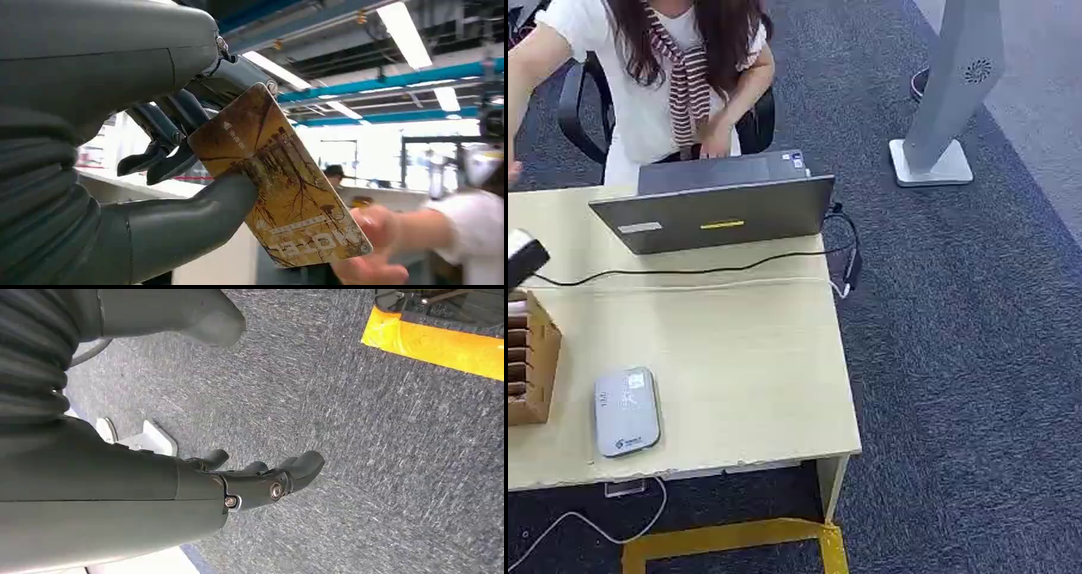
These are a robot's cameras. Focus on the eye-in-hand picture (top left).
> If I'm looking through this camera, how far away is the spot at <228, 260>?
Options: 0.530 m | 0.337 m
0.530 m
